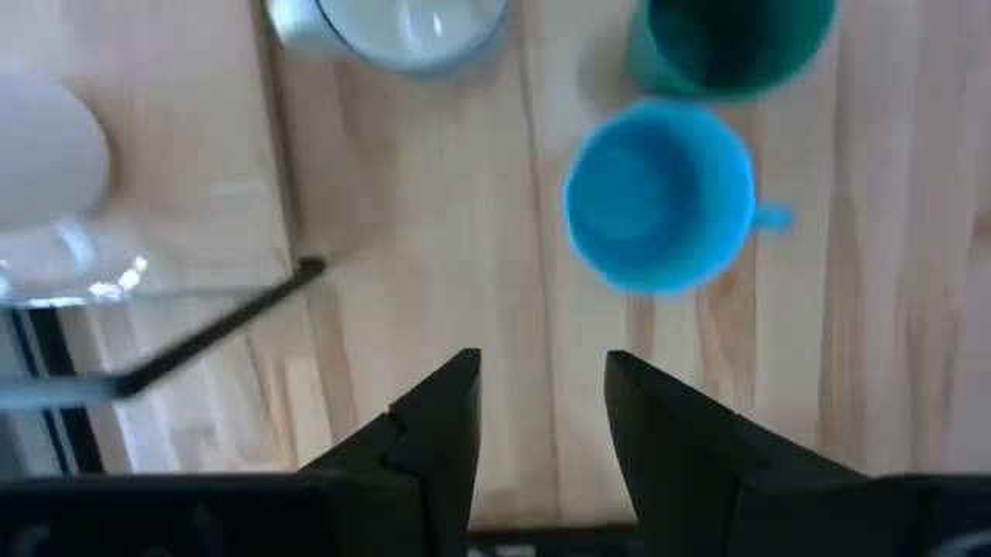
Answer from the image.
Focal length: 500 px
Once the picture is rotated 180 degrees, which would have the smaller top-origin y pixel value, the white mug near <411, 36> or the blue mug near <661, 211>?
the blue mug
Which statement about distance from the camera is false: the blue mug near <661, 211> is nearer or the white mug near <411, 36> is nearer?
the blue mug is nearer
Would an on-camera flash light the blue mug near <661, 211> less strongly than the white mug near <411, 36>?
yes
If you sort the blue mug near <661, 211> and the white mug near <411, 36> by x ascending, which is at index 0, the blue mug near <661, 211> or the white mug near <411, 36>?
the white mug
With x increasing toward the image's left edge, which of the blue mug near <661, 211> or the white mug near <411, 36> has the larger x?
the white mug
